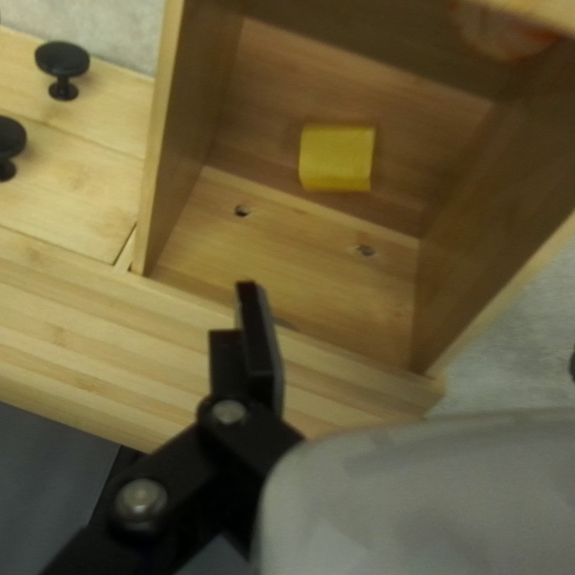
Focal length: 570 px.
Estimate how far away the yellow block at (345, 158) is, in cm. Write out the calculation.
True span: about 4.1 cm
Endpoints: (299, 155), (372, 160)
Span in pixels = sqrt((372 - 299)^2 + (160 - 155)^2) = 73 px
Distance from the camera = focal length * true span / span in pixels = 570 * 4.1 / 73 = 32.0 cm
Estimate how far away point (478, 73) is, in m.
0.305
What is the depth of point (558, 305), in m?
0.421
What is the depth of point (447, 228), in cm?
31.3
